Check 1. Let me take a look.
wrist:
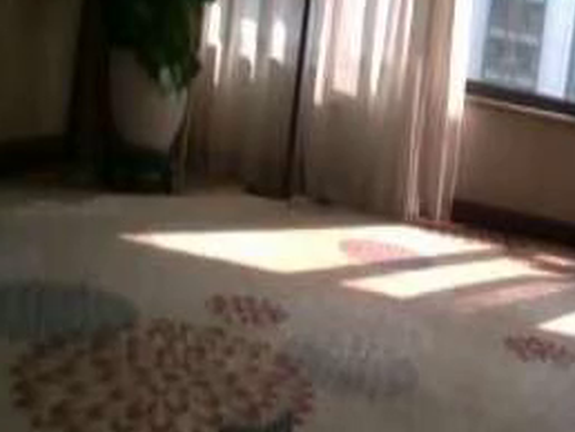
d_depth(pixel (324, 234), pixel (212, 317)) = 3.2 ft.
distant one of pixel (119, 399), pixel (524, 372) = Pixel (524, 372).
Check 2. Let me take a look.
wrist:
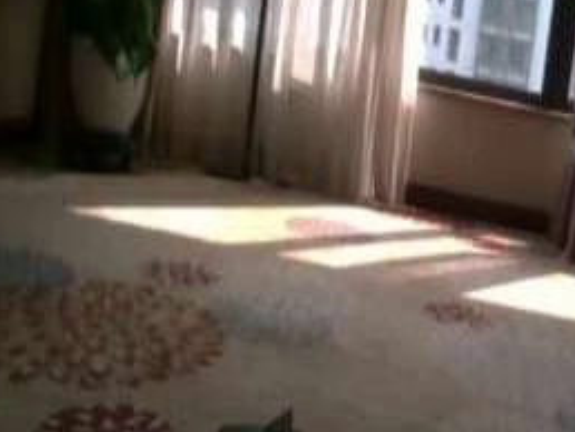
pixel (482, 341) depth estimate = 6.3 ft.
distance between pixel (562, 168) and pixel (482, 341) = 6.1 ft.
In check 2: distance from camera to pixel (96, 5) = 10.0 ft.
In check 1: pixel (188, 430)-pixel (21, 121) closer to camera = Pixel (188, 430).
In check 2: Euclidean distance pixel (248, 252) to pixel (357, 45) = 4.6 ft.
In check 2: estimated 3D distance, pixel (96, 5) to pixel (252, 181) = 3.1 ft.
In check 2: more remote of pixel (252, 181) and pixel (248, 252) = Pixel (252, 181).
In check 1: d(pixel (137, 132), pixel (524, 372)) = 6.0 ft.
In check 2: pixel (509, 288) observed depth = 8.0 ft.
